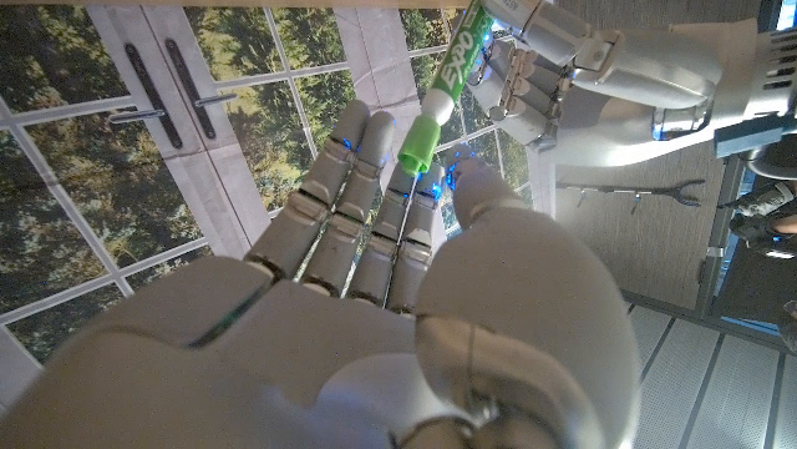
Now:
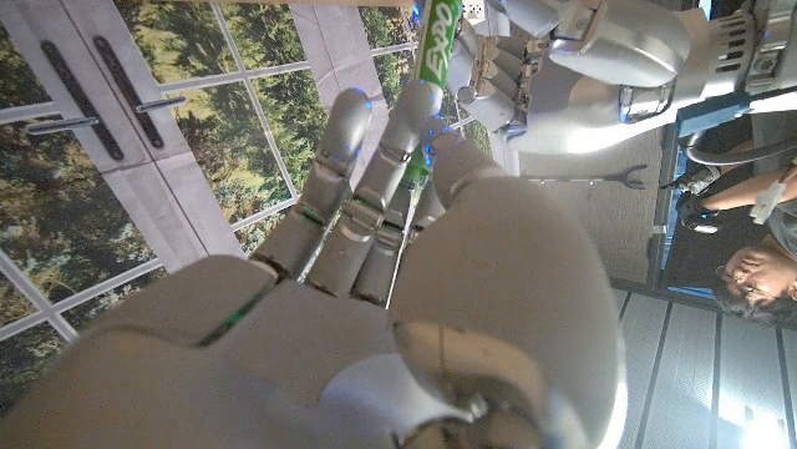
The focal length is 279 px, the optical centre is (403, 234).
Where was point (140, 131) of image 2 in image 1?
[197, 123]
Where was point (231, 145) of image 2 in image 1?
[273, 139]
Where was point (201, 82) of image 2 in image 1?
[250, 81]
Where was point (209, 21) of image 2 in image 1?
[261, 25]
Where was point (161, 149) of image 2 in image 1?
[213, 139]
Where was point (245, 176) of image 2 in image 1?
[284, 168]
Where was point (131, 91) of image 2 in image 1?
[192, 87]
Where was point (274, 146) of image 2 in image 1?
[311, 142]
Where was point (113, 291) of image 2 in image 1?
[167, 262]
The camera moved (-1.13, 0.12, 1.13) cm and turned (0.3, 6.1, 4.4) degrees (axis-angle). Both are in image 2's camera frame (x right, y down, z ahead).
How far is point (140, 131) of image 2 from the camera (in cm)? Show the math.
Match in image 1: (197, 123)
Lens distortion: small, but non-square pixels can throw off triangulation
Depth by eye ≈ 37.1 cm
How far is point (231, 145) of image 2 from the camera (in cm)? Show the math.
Match in image 1: (273, 139)
Lens distortion: small
Corrected for the turn = (273, 139) rotated by (-0.3, -6.1, -4.4) degrees = (228, 147)
Parallax in x = 228 − 231 = -3 px, too small to triangulate
Depth by eye ≈ 44.0 cm
